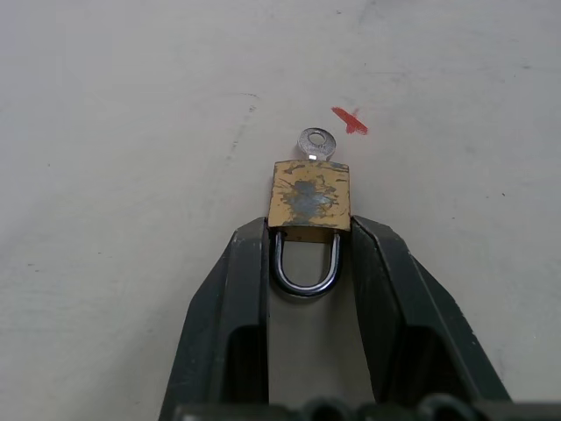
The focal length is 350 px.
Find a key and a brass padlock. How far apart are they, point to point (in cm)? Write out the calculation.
Key: at (316, 143), depth ~ 11.0 cm
Brass padlock: at (309, 199), depth ~ 9.5 cm
Difference in the image plane ~ 1.9 cm
Depth difference = 11.0 - 9.5 = 1.5 cm
Straight-line distance = sqrt(difference in the image plane**2 + depth difference**2) = sqrt(1.9**2 + 1.5**2) = 2.4 cm
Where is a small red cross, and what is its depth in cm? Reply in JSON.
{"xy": [351, 121], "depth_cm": 11.9}
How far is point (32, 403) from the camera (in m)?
0.075
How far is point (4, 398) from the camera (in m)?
0.076
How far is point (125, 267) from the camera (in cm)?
9.1
